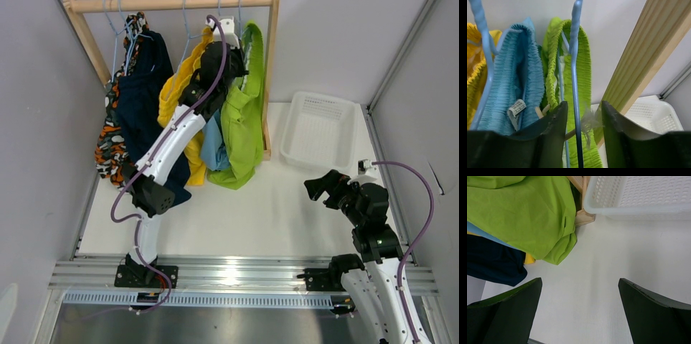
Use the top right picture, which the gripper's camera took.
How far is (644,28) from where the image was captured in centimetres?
15.9

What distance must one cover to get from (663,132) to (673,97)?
0.241 m

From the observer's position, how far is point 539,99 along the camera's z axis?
19.7 cm

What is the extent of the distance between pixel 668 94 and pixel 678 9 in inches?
29.98

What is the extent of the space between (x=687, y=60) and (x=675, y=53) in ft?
0.354

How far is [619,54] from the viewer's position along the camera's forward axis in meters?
0.481

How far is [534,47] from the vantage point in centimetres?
19.6

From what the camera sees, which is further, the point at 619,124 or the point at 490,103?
the point at 490,103

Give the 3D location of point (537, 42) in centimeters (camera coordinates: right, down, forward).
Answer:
(-10.0, -10.2, 37.7)

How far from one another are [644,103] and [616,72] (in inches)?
17.77

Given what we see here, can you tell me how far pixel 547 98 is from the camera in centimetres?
19.8

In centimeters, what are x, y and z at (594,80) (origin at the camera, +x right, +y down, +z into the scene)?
(5.6, -1.1, 55.4)

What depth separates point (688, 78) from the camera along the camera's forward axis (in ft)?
2.182

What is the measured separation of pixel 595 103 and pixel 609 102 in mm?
436

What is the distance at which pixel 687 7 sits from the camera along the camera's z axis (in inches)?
4.47

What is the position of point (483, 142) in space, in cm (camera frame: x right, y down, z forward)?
(-2.1, 1.3, 3.4)

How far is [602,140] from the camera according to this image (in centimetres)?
31.9

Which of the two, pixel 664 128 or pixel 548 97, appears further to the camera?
pixel 664 128

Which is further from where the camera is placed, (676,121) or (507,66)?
(676,121)

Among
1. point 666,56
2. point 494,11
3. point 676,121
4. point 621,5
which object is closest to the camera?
point 666,56

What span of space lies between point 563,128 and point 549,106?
8.1 cm

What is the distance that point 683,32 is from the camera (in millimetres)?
120

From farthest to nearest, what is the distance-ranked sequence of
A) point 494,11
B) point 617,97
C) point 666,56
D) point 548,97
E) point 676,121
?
1. point 676,121
2. point 494,11
3. point 617,97
4. point 548,97
5. point 666,56
